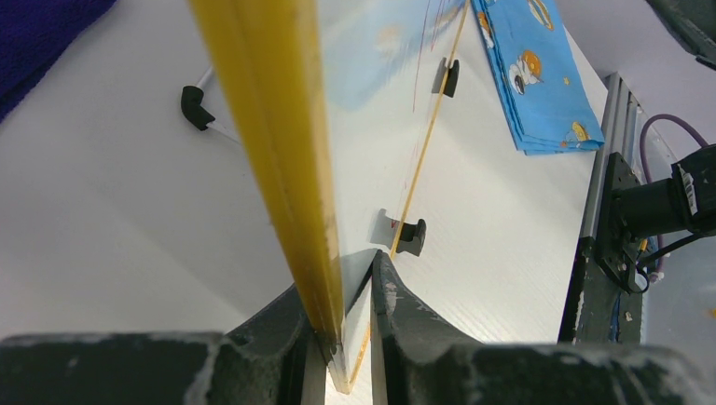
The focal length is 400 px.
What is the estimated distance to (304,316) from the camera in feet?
0.28

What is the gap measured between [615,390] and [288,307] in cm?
7.1

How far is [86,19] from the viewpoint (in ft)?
0.66

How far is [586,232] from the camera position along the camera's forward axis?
45.7 centimetres

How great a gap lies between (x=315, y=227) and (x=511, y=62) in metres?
0.44

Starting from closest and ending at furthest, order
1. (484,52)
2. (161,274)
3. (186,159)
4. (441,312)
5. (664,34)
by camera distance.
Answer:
(161,274), (186,159), (441,312), (484,52), (664,34)

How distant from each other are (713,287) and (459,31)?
0.62 m

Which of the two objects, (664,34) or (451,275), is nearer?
(451,275)

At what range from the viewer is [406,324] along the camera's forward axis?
3.17 inches

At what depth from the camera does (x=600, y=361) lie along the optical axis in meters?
0.03

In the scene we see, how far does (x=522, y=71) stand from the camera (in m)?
0.45

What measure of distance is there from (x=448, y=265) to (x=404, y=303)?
224 mm

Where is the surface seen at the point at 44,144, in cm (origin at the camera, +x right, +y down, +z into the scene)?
(-14.2, -2.6, 17.9)

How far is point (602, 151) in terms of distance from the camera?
543 millimetres

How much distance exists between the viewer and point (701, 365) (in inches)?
21.19

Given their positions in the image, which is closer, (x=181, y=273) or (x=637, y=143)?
(x=181, y=273)

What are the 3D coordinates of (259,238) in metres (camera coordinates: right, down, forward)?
(-0.056, 0.021, 0.227)

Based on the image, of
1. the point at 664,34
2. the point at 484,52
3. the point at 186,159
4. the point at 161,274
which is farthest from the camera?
the point at 664,34

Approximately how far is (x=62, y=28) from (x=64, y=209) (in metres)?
0.09

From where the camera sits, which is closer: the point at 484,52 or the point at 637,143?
the point at 484,52

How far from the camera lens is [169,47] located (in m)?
0.23

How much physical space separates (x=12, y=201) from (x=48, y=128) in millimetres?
37

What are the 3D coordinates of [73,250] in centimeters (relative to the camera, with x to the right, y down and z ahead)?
(-12.6, 2.1, 17.4)
